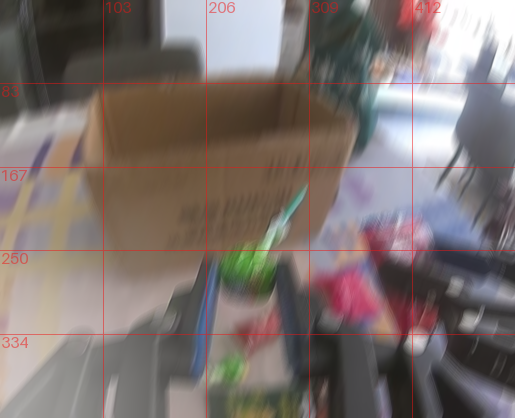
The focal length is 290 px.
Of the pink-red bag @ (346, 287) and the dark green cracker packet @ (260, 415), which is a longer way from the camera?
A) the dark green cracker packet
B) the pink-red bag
B) the pink-red bag
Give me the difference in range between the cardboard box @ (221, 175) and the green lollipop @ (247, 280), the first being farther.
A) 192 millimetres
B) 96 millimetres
B) 96 millimetres
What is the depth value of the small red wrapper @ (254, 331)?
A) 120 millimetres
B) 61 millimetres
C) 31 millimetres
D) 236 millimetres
D) 236 millimetres
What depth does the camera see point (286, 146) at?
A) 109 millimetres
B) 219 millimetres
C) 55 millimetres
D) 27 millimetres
B) 219 millimetres
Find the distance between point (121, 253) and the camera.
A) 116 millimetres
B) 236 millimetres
B) 236 millimetres
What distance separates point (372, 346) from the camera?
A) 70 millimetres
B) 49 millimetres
A) 70 millimetres
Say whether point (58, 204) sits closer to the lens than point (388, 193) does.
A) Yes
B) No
A) Yes
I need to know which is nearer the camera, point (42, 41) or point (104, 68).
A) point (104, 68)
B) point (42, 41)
A) point (104, 68)
